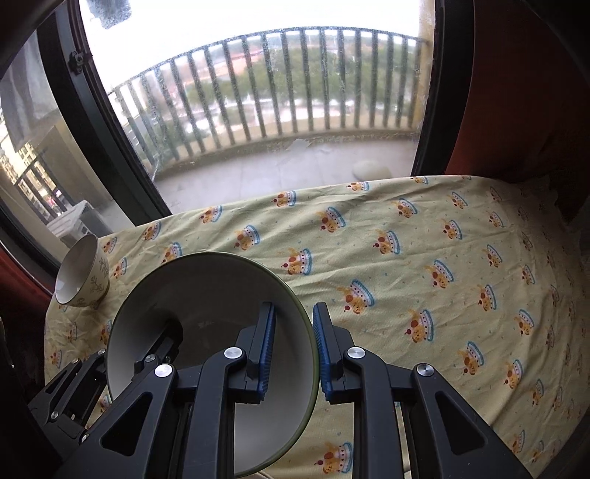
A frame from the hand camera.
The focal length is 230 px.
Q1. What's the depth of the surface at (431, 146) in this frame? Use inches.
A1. About 17.7 in from the camera.

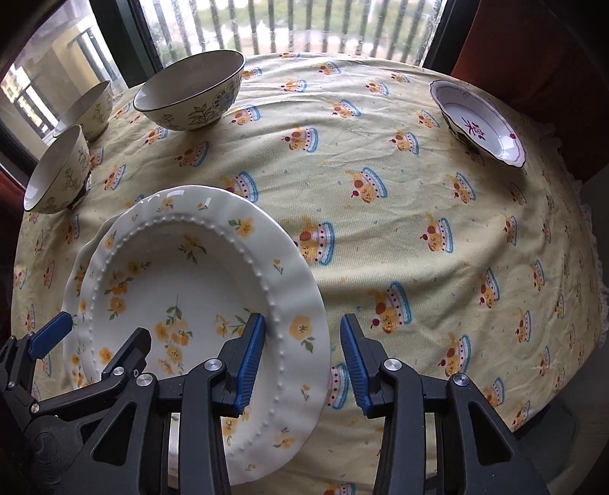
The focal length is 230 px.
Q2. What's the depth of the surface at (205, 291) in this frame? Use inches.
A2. About 5.4 in from the camera.

